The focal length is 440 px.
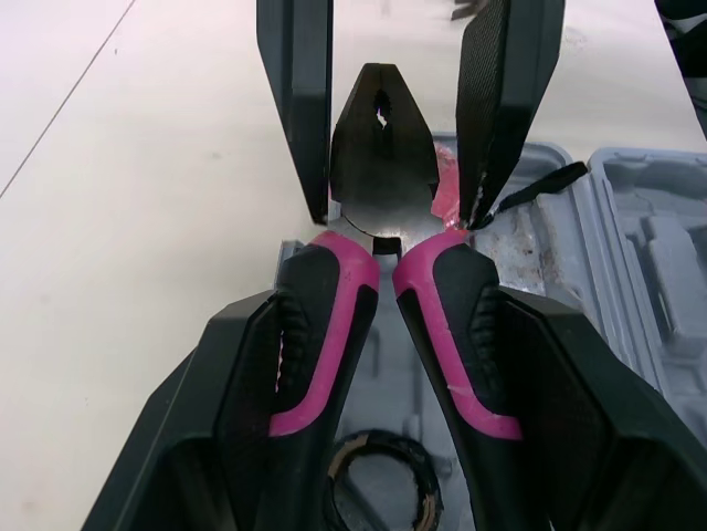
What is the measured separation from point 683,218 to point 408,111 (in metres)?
0.176

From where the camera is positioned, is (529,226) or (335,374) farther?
(529,226)

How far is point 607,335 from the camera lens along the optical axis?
17.8 centimetres

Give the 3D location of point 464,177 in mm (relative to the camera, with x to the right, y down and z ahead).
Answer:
(29, -23, 111)

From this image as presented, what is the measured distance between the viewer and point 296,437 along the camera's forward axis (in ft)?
0.224

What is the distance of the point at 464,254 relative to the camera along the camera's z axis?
0.084 m

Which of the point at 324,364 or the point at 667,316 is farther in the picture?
the point at 667,316

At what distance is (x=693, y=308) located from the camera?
0.180 metres

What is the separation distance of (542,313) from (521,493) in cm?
2.7

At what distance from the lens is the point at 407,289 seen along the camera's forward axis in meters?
0.084

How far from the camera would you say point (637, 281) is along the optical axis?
0.187 m

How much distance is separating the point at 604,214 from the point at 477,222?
135mm

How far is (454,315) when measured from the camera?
77 millimetres

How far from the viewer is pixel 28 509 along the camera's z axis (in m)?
0.162

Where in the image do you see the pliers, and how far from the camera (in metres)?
(381, 166), 0.107 metres

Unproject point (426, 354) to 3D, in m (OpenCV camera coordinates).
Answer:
(0.014, 0.016, 0.079)

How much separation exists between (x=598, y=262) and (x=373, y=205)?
145 millimetres

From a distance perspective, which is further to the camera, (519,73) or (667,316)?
(667,316)
